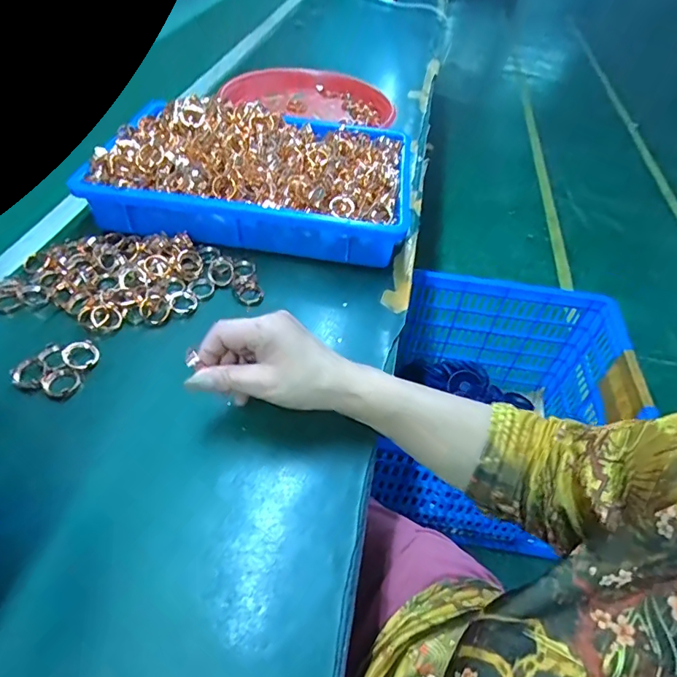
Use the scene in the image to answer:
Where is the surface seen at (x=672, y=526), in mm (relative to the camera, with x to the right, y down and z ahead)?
(155, 87, 211)

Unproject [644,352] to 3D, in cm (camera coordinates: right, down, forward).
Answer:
(100.3, 4.7, 149.3)

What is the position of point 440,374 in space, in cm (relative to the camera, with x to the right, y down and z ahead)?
(27.0, 9.6, 120.7)

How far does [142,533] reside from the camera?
0.36 meters

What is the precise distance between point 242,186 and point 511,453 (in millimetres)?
382

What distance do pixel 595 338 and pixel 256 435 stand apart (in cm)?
99.5

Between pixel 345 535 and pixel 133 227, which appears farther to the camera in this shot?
pixel 133 227

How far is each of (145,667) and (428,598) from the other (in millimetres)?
277

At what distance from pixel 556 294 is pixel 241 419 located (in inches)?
36.10

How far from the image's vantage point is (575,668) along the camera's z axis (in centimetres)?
20.5

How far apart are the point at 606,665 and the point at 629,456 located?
0.12m

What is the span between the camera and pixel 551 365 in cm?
122.0

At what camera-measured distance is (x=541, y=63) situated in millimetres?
2374

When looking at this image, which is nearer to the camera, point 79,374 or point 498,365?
point 79,374

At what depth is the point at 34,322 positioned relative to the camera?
1.486 ft

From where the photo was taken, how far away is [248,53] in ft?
2.98

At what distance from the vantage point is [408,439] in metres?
0.37

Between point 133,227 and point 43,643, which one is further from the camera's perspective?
point 133,227

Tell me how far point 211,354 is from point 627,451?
0.29m

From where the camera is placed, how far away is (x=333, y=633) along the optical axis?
11.55 inches

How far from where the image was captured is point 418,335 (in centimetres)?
117.0

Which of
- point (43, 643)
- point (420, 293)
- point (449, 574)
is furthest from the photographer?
point (420, 293)

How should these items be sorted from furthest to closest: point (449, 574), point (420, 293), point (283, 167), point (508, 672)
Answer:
1. point (420, 293)
2. point (283, 167)
3. point (449, 574)
4. point (508, 672)
